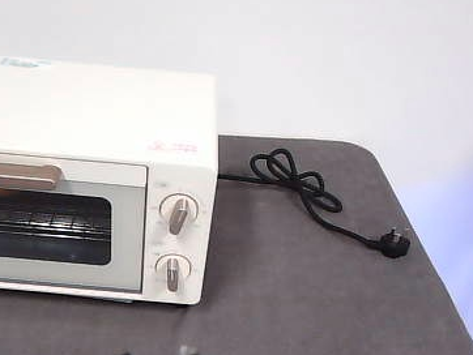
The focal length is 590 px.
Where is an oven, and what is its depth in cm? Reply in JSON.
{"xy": [18, 178], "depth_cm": 52.5}
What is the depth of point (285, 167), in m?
0.91
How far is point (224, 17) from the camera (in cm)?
89.2
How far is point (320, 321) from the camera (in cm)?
68.7
